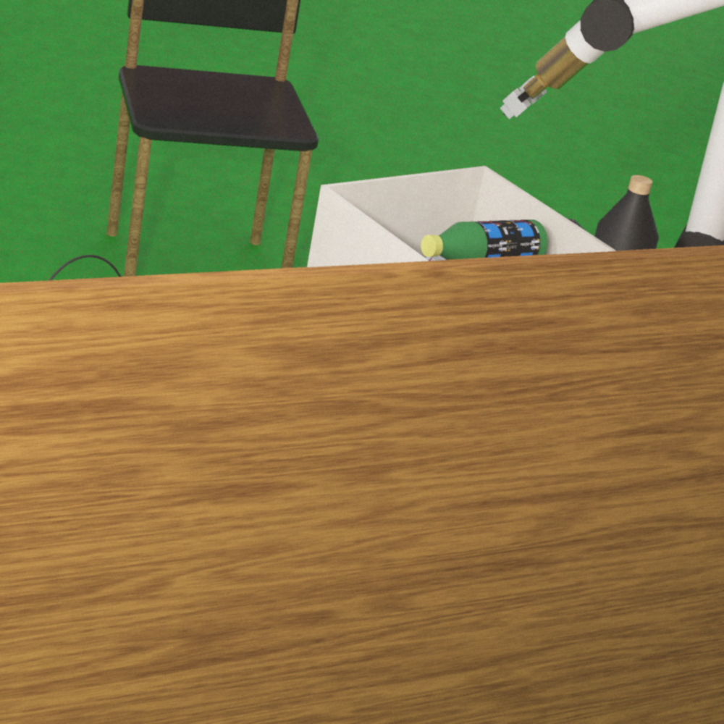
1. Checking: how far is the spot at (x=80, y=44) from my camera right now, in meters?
5.79
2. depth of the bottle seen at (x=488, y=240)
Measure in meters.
2.43
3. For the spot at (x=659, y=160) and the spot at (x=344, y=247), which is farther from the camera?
spot at (x=659, y=160)
